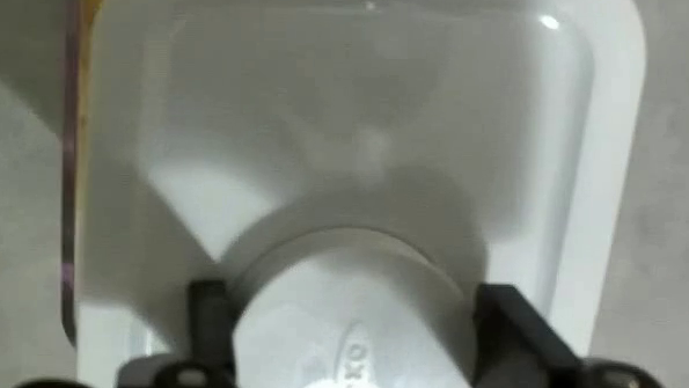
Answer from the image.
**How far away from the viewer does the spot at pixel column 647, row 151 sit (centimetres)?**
44.3

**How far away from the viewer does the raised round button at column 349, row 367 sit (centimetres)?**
16.6

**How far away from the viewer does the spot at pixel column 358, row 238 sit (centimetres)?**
16.6

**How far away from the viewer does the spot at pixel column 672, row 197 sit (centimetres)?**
45.4

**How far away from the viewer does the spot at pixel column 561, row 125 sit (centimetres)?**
18.2

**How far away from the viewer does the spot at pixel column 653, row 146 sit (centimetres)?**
44.3

